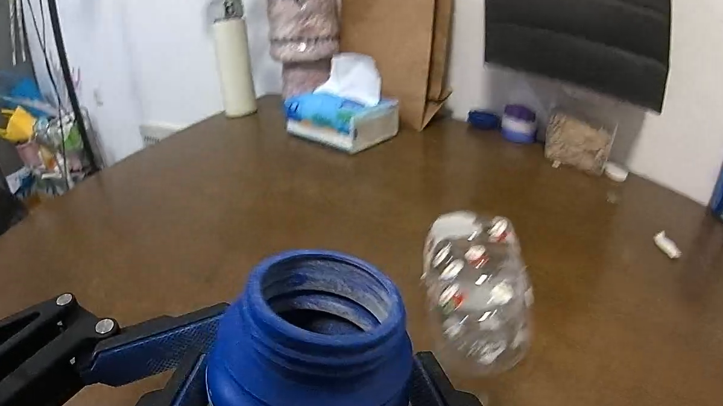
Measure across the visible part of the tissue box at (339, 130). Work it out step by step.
Actual size ≈ 14.5 cm
Opposite edges: (299, 136), (399, 122)
Size in pixels = sqrt((399 - 299)^2 + (136 - 122)^2) = 101 px
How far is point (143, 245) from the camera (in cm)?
34.9
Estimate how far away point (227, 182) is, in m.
0.438
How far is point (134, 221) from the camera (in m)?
0.391
